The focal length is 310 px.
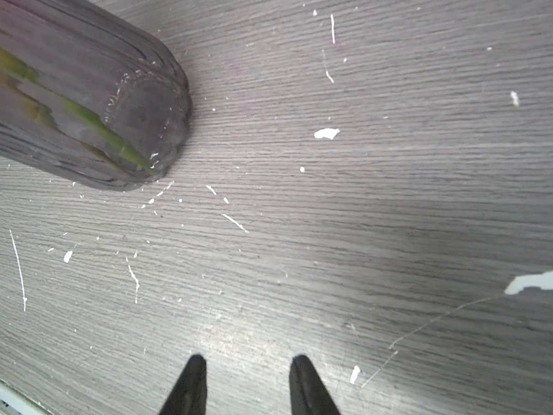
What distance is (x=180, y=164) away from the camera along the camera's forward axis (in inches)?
8.29

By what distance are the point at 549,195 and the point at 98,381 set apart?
0.938ft

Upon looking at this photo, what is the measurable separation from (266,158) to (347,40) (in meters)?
0.075

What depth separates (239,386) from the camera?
18.1 cm

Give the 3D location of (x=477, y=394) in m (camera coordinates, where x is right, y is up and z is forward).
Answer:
(0.082, -0.072, 0.140)

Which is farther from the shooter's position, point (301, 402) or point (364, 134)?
point (364, 134)

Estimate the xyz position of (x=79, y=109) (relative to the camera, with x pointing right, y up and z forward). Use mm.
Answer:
(-106, 50, 156)

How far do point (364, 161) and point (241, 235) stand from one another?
8.0 centimetres

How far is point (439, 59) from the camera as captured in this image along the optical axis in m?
0.154

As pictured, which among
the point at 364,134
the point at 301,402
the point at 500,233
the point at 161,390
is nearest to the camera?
the point at 301,402

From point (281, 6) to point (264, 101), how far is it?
57mm

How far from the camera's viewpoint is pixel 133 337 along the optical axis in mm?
215

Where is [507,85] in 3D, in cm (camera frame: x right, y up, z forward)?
(10.0, 5.0, 14.3)

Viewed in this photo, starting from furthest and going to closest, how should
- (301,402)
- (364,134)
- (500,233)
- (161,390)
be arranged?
(161,390) > (364,134) > (500,233) > (301,402)

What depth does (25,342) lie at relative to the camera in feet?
0.865

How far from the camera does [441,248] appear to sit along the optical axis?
14.8 cm

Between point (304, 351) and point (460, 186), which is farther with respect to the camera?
point (304, 351)

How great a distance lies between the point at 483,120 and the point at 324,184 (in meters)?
0.075

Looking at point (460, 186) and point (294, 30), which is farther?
point (294, 30)

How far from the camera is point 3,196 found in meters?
0.298

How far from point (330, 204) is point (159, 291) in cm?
12.8

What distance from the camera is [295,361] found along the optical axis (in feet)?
0.321

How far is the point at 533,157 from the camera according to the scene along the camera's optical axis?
138 mm
